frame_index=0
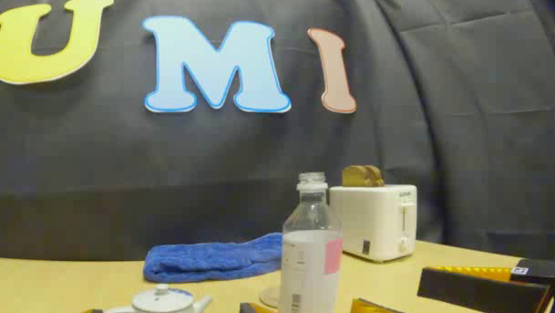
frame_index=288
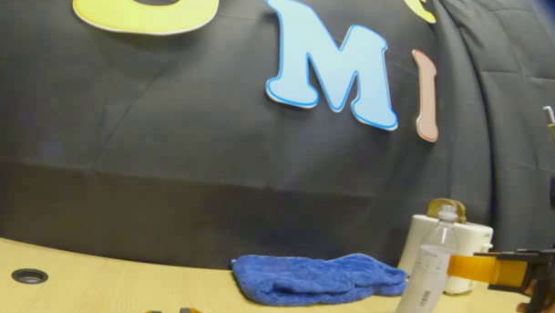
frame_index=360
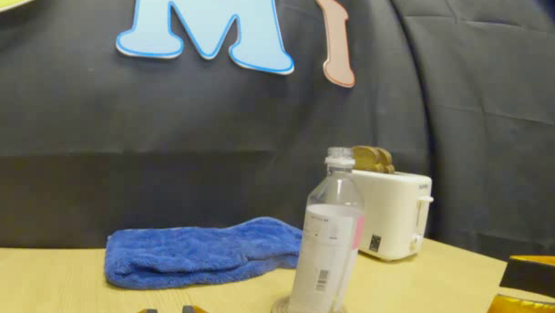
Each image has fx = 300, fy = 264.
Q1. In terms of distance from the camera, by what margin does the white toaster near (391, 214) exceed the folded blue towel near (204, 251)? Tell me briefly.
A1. The white toaster near (391, 214) sits 7.8 centimetres further back.

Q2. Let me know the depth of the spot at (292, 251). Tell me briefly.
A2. 47.2 centimetres, roughly.

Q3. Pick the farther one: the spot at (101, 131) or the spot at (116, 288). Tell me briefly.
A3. The spot at (101, 131), it's more distant.

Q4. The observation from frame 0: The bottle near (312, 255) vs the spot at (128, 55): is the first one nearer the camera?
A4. yep

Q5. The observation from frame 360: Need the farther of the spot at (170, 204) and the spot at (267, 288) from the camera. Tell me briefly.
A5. My answer is the spot at (170, 204).

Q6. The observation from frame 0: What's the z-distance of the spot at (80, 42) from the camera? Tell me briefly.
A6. 57.5 centimetres or so.

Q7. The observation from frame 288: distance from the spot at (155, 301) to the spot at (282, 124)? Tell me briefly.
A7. roughly 44.4 centimetres

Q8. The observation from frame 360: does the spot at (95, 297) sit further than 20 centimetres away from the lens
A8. yep

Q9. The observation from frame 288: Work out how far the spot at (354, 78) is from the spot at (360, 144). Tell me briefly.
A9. About 18.5 centimetres.

